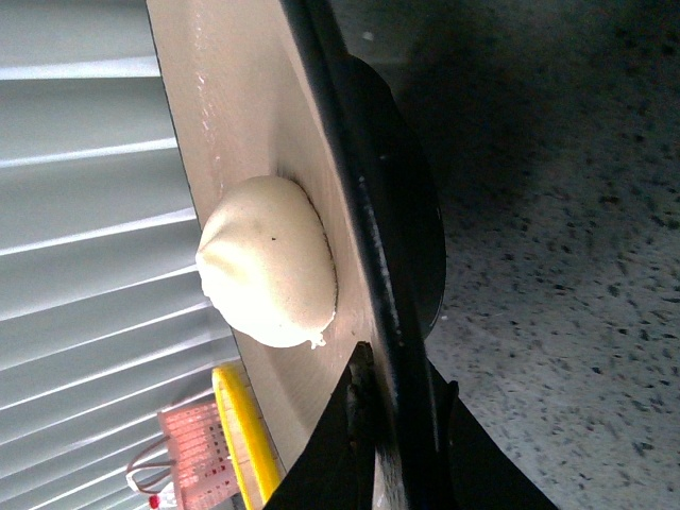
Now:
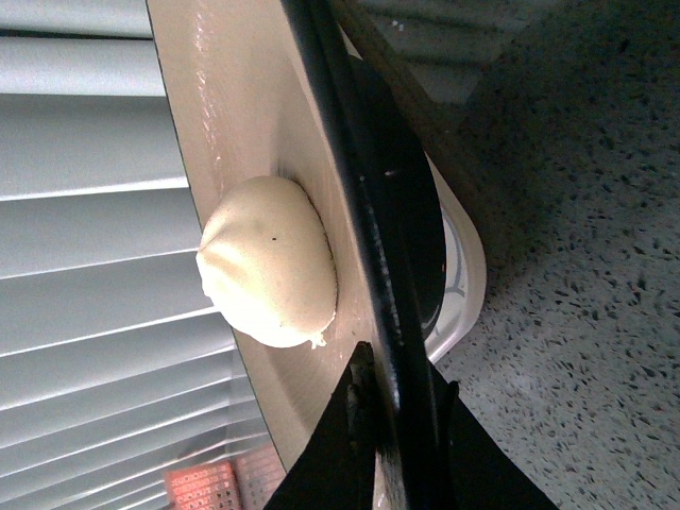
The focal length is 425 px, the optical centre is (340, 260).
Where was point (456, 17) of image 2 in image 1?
out of view
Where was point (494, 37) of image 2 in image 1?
out of view
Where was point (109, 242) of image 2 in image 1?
[64, 135]
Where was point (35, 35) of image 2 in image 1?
out of view
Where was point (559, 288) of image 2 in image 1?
out of view
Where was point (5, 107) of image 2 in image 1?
out of view
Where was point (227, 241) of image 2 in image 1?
moved
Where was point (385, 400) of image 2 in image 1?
on the gripper
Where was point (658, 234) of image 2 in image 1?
out of view
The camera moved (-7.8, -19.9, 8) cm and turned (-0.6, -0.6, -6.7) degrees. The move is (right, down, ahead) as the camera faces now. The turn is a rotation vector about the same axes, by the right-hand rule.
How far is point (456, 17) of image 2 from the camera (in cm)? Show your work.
Match in image 1: out of view, so can't triangulate
Estimated depth ≈ 16.5 cm
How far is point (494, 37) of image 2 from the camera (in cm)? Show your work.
Match in image 1: out of view, so can't triangulate
Estimated depth ≈ 14.9 cm
